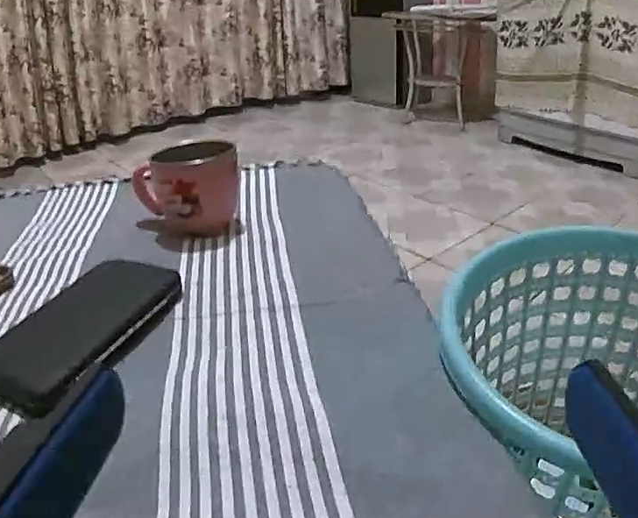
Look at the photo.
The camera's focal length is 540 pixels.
How much more depth does the spot at 483,1 have than the spot at 606,216?
0.97 m
1 m — is the spot at 584,9 closer than that to the camera?
no
Depth difference? the spot at 606,88 vs. the spot at 211,479.
1.53 m
I'd like the distance from the camera to the spot at 492,81.
2.50 m
What distance separates the spot at 177,179 from the spot at 606,216?
1.51 m
From this vantage point, how far off is the spot at 177,179?
0.43 m
Measure the spot at 606,88 to the spot at 211,479, straight line.
2.04 m
Measure the spot at 483,1 to the spot at 492,81, straight line.
0.47 m
